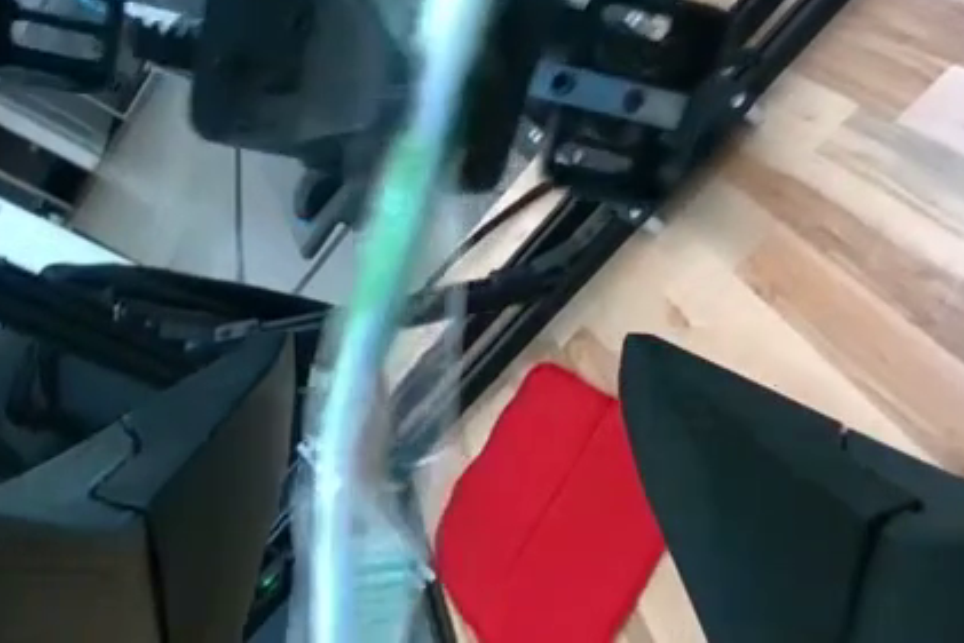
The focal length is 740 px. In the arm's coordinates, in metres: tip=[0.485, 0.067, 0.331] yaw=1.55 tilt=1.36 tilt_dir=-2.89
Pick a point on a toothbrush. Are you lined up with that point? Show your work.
Toothbrush: at (424, 72)
Spot straight below the gripper: (460, 360)
Gap right in the image ≈ 0.025 m (measured parallel to the ground, though from here the point appears left of the landing spot)
Gap up in the image ≈ 0.020 m
Image right, in the arm's axes = (cos(yaw), sin(yaw)) = (cos(1.55), sin(1.55)) = (0.021, 1.000)
Image up, in the arm's axes = (-sin(yaw), cos(yaw)) = (-1.000, 0.021)
Move = gap right × image right + gap up × image up = 0.025 × (0.021, 1.000) + 0.020 × (-1.000, 0.021) = (-0.019, 0.025) m
New position = tip + move = (0.485, 0.067) + (-0.019, 0.025) = (0.466, 0.092) m
Distance to move = √((-0.019)² + 0.025²) = 0.031 m
Lined up (within 0.02 m)? 0.031 ≥ 0.02, so no
